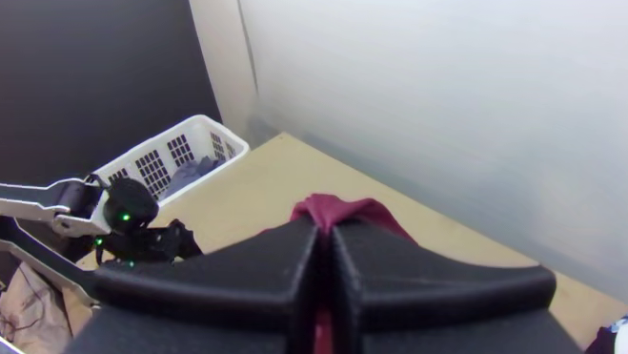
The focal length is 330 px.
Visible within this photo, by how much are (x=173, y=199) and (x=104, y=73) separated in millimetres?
1007

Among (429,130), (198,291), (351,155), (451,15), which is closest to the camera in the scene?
(198,291)

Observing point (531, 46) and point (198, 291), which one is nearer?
point (198, 291)

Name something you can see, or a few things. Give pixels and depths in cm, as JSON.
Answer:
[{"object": "t-shirt", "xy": [339, 208], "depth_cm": 9.6}]

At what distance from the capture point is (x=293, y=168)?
2.956 feet

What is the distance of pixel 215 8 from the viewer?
1.264m

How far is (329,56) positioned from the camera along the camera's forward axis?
0.889 metres

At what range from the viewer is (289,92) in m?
1.146

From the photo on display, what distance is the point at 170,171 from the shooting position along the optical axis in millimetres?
1215

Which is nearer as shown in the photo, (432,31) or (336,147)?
(432,31)

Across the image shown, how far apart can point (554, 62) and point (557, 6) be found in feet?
0.341

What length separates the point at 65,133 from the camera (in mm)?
1341

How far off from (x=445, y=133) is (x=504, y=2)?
0.344 metres

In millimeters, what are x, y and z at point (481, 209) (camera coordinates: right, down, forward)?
(422, 93, 752)

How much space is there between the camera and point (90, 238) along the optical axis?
15.15 inches

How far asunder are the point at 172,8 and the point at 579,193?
1818mm

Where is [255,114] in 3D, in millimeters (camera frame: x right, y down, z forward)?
(-267, -284, 1462)

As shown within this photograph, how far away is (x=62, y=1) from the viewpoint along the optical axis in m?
1.032
